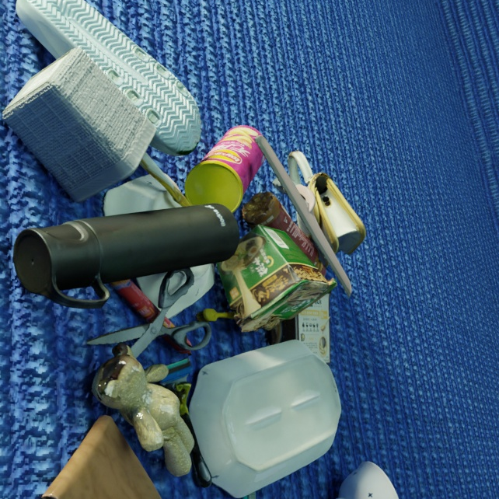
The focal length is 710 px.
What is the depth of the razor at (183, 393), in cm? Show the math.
Edges: (179, 360), (198, 486)
Actual size across the line of sight ≈ 13.8 cm
Size in the image = √((198 - 179)² + (486 - 360)²) = 127 px
Distance = focal length × actual size / size in the image = 710 × 13.8 / 127 = 77.1 cm
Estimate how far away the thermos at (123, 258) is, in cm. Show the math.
Edges: (16, 274), (239, 242)
Actual size across the line of sight ≈ 22.6 cm
Size in the image = √((239 - 16)² + (274 - 242)²) = 225 px
Distance = focal length × actual size / size in the image = 710 × 22.6 / 225 = 71.3 cm
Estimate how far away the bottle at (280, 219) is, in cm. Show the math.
Edges: (241, 210), (322, 263)
Actual size across the line of sight ≈ 14.6 cm
Size in the image = √((322 - 241)² + (263 - 210)²) = 97 px
Distance = focal length × actual size / size in the image = 710 × 14.6 / 97 = 106.9 cm
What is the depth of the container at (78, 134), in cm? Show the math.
Edges: (35, 74), (128, 177)
Actual size across the line of sight ≈ 13.9 cm
Size in the image = √((128 - 35)² + (177 - 74)²) = 139 px
Distance = focal length × actual size / size in the image = 710 × 13.9 / 139 = 71.0 cm
